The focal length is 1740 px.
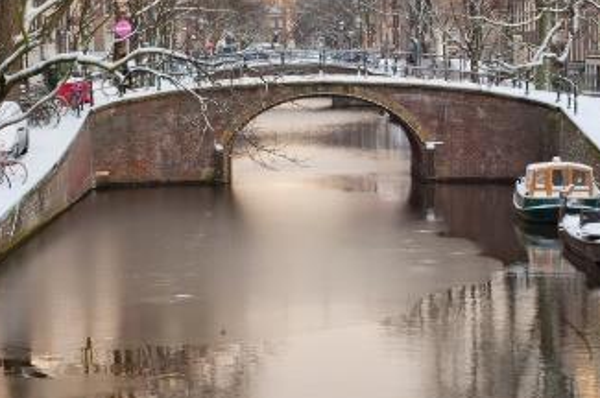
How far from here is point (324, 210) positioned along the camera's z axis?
51.9 metres

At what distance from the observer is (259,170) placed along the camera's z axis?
6601 cm

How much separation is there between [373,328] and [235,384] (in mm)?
5462

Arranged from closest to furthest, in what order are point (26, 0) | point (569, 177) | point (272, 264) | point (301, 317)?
point (26, 0) < point (301, 317) < point (272, 264) < point (569, 177)

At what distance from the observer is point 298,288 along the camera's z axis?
36801 millimetres

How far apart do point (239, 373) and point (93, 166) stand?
103 ft

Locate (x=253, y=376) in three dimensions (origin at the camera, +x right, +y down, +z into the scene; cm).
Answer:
(-72, 281, 2744)

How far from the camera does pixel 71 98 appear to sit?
57299mm

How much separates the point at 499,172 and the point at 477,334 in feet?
97.7

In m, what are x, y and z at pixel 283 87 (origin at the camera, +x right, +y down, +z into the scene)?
(-0.57, -3.86, 60.17)

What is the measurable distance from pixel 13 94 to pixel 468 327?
27308 millimetres

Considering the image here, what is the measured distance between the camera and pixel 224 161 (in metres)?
60.2

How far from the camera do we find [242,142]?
210ft

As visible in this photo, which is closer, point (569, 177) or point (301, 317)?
point (301, 317)

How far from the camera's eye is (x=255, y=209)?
2064 inches

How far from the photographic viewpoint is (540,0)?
203 ft

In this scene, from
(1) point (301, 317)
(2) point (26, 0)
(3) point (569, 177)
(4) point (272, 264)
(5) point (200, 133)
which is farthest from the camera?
(5) point (200, 133)

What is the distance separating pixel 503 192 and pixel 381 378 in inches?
1219

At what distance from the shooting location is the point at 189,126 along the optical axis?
5951 cm

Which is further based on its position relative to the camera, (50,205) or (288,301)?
(50,205)

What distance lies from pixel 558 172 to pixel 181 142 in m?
16.3

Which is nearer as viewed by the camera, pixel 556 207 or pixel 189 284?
pixel 189 284

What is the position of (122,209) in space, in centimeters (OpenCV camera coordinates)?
(-532, 30, 5252)
